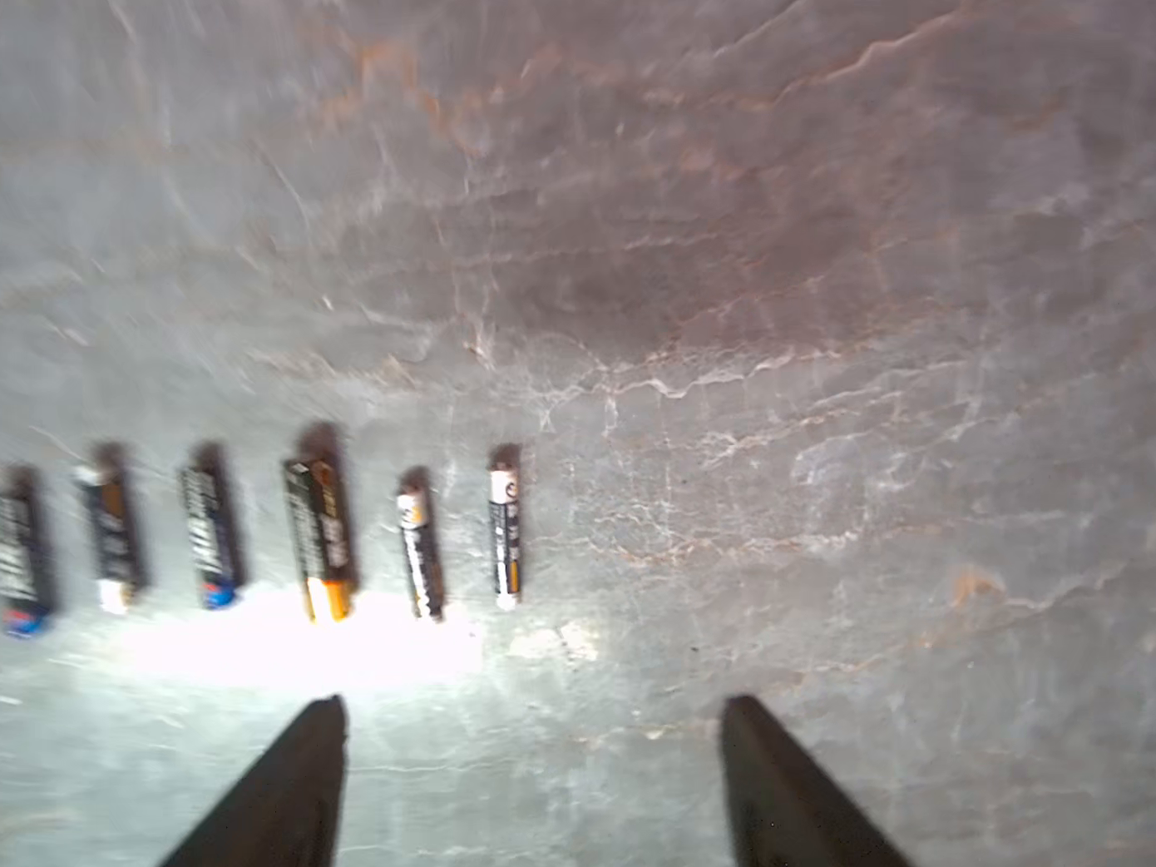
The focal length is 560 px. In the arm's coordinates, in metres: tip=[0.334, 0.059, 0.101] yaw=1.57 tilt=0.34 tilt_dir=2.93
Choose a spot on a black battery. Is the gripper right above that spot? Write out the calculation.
Black battery: at (11, 513)
Going straight down, the gripper lands at: (507, 540)
Gap right in the image ~ -0.152 m
Gap up in the image ~ 0.013 m
Image right, in the arm's axes = (cos(yaw), sin(yaw)) = (cos(1.57), sin(1.57)) = (0.001, 1.000)
Image up, in the arm's axes = (-sin(yaw), cos(yaw)) = (-1.000, 0.001)
Move = gap right * image right + gap up * image up = -0.152 * (0.001, 1.000) + 0.013 * (-1.000, 0.001) = (-0.013, -0.152) m
Goal = tip + move = (0.334, 0.059) + (-0.013, -0.152) = (0.321, -0.093) m
Distance to move = sqrt((-0.013)**2 + (-0.152)**2) = 0.153 m
Lined up (within 0.02 m)? 0.153 >= 0.02, so no
